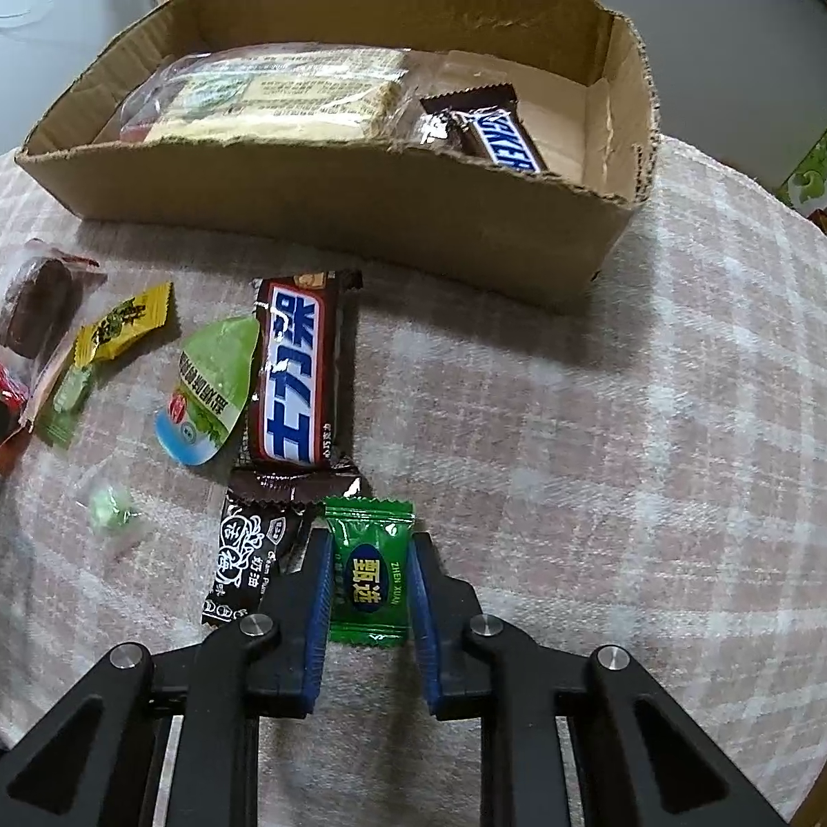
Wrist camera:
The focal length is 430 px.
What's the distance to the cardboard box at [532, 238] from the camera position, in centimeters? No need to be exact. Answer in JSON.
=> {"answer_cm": 10}
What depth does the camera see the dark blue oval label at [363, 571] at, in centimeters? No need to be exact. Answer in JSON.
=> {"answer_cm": 11}
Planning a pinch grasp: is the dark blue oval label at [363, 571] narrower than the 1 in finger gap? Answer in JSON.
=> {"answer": true}
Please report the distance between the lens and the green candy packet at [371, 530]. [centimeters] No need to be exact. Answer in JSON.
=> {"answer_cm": 11}
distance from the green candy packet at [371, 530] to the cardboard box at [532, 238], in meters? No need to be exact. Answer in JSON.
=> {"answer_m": 0.09}
